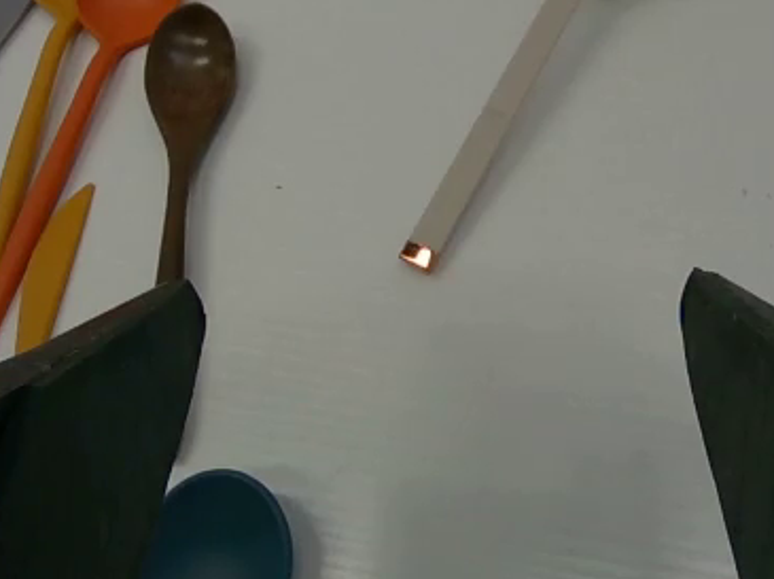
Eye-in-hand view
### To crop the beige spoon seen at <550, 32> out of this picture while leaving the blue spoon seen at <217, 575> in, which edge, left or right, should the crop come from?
right

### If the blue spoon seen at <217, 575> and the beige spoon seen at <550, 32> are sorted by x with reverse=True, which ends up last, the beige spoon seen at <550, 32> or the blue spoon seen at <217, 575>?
the blue spoon

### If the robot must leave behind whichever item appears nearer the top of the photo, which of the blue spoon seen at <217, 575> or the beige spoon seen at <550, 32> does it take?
the blue spoon

